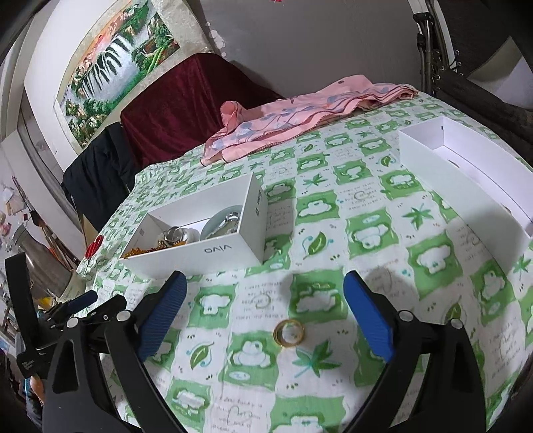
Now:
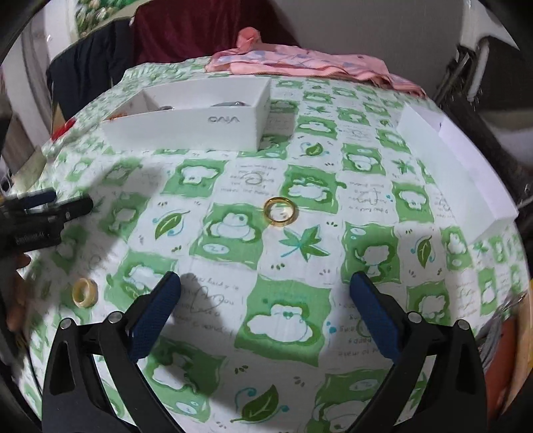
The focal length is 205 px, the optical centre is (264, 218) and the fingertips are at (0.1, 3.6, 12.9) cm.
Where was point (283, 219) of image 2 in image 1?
[294, 340]
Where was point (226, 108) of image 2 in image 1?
[214, 239]
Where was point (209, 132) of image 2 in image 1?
[212, 258]
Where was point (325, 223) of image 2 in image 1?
[336, 333]
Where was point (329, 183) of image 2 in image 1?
[336, 283]
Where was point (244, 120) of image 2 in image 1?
[235, 245]
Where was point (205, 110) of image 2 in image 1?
[199, 244]
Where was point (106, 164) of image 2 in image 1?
[137, 294]
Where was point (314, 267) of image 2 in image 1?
[327, 380]
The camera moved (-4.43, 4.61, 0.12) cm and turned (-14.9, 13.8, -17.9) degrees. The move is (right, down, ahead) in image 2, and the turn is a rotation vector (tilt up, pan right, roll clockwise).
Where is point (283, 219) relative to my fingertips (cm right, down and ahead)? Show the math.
Same point in image 1: (294, 340)
Lens distortion: large, but it has little effect on this depth
Corrected for the turn = (294, 340) rotated by (14.9, -13.8, 17.9) degrees = (217, 273)
Shift in x = 217 - 283 = -66 px
Pixels from centre = 217 - 264 = -47 px
Depth = (focal length · move right - pixels from centre · move ahead) / shift = (205 · (-4.43) - (-47) · 0.12) / (-66) = (-908.15 - (-5.64)) / (-66) = -902.51 / (-66) = 13.7 cm
Right of the camera = (x - centre x) · depth / focal length = (283 - 264) · 13.7 / 205 = 1.3 cm
Down from the camera = (y - centre y) · depth / focal length = (219 - 218) · 13.7 / 205 = 0.1 cm
From the fingertips = (right, down, depth) - fingertips = (1.3, 0.1, 13.7) - (0.1, 3.6, 12.9) = (1.2, -3.5, 0.8) cm
If I closed now, would that point be between the fingertips? no
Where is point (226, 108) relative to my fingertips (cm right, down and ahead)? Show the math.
Same point in image 1: (214, 239)
Lens distortion: large, but it has little effect on this depth
Corrected for the turn = (214, 239) rotated by (14.9, -13.8, 17.9) degrees = (160, 159)
Shift in x = 160 - 226 = -66 px
Pixels from centre = 160 - 264 = -104 px
Depth = (focal length · move right - pixels from centre · move ahead) / shift = (205 · (-4.43) - (-104) · 0.12) / (-66) = (-908.15 - (-12.48)) / (-66) = -895.67 / (-66) = 13.6 cm
Right of the camera ≈ -2.9 cm
Down from the camera ≈ -8.3 cm
From the fingertips = (right, down, depth) - fingertips = (-2.9, -8.3, 13.6) - (0.1, 3.6, 12.9) = (-3.0, -11.9, 0.7) cm
If I closed now, would that point be between the fingertips? no
